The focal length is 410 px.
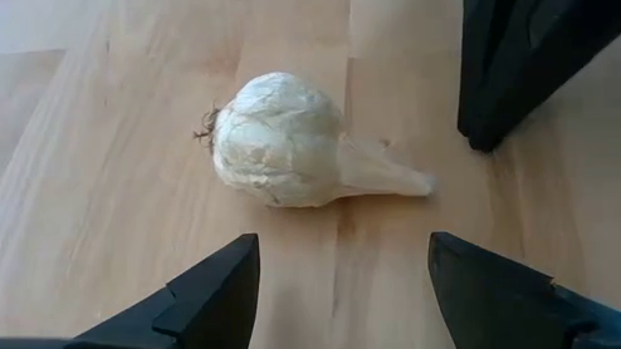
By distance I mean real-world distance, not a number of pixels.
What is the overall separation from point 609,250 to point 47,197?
7.53 inches

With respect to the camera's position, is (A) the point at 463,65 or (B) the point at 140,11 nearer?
(A) the point at 463,65

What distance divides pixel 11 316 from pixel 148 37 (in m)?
0.133

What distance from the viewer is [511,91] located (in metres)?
0.119

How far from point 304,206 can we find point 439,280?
0.053 meters

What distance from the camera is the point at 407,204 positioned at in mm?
131

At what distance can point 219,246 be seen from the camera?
133 mm

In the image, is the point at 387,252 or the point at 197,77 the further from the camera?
the point at 197,77

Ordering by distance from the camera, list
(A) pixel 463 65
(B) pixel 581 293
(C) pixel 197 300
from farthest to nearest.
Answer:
(A) pixel 463 65 → (B) pixel 581 293 → (C) pixel 197 300

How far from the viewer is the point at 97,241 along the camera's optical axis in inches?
5.56

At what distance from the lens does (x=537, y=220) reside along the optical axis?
0.123 metres

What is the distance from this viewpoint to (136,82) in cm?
18.1

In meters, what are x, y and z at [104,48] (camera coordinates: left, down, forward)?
(0.100, -0.061, 0.197)

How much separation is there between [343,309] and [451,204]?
0.048 m

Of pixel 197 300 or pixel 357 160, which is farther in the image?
pixel 357 160

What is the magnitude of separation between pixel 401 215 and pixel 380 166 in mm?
18

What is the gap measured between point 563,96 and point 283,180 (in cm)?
10.5

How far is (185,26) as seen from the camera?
0.643 ft

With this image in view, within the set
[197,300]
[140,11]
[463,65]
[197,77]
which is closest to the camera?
[197,300]

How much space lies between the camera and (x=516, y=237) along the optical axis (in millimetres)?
121

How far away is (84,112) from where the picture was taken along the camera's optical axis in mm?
176

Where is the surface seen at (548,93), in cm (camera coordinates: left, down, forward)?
(-7.0, -2.4, 12.1)

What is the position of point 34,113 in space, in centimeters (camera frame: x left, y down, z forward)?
(12.4, -2.7, 18.0)
